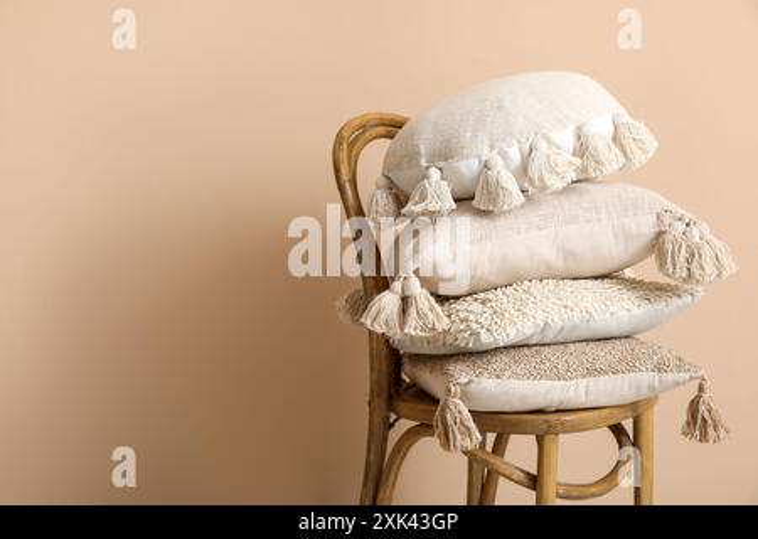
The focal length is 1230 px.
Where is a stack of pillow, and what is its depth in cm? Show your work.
Pixel: (533, 258)
Edges: (448, 100), (698, 440)
Size in the image = sqrt((698 - 448)^2 + (440 - 100)^2) = 422 px
Physical size ≈ 63.4 cm
Depth = focal length * physical size / size in the image = 1230 * 63.4 / 422 = 184.8 cm
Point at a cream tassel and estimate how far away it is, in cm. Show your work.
Pixel: (691, 251)
Edges: (659, 223), (728, 275)
Size in the image = sqrt((728 - 659)^2 + (275 - 223)^2) = 86 px
Physical size ≈ 12.9 cm
Depth = focal length * physical size / size in the image = 1230 * 12.9 / 86 = 184.5 cm
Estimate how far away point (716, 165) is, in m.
2.626
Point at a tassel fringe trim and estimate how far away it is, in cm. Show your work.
Pixel: (538, 169)
Edges: (369, 213), (652, 135)
Size in the image = sqrt((652 - 369)^2 + (213 - 135)^2) = 294 px
Physical size ≈ 44.1 cm
Depth = focal length * physical size / size in the image = 1230 * 44.1 / 294 = 184.5 cm
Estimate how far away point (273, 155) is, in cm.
246.1
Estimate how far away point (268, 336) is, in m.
2.494
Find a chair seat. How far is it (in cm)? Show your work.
Pixel: (523, 421)
Edges: (391, 405), (651, 408)
Size in the image = sqrt((651 - 391)^2 + (408 - 405)^2) = 260 px
Physical size ≈ 38.5 cm
Depth = focal length * physical size / size in the image = 1230 * 38.5 / 260 = 182.1 cm
